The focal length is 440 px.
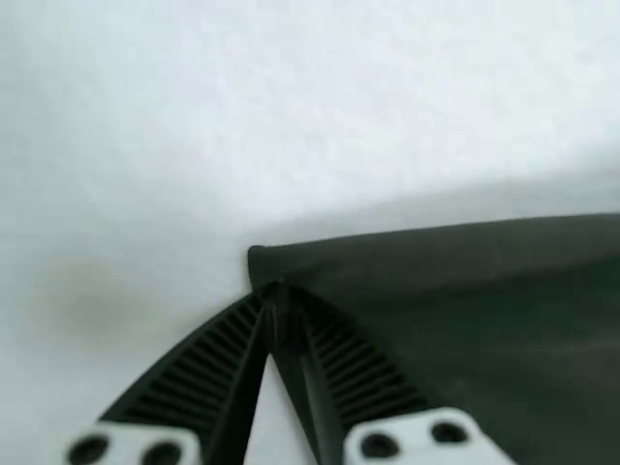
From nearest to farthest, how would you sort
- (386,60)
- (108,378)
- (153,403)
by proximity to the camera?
(153,403)
(386,60)
(108,378)

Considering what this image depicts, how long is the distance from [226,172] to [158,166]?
17 millimetres

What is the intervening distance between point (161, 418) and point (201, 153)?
0.062 m

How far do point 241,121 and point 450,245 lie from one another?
0.213ft

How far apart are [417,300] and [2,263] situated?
116 mm

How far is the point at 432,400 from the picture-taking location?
0.086m

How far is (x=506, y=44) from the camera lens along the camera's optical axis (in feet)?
0.344

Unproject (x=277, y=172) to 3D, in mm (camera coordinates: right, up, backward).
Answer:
(-9, 16, -114)

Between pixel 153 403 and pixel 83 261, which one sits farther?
pixel 83 261

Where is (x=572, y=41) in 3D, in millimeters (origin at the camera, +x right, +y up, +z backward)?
(63, 46, -105)

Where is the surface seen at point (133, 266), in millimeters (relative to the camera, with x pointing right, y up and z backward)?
(-49, -9, -121)

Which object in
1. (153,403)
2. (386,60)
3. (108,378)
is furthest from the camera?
(108,378)

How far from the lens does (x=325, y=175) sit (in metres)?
0.115

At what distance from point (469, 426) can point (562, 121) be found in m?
0.080

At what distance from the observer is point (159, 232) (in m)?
0.117

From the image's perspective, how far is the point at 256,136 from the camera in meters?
0.111

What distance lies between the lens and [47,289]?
123 mm

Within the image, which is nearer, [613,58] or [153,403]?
[153,403]

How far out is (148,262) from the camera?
0.121 meters

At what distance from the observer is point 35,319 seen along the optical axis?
0.126 m

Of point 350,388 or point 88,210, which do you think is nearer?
point 350,388

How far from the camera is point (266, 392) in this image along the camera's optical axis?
0.438 feet

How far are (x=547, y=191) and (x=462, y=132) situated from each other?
29 mm
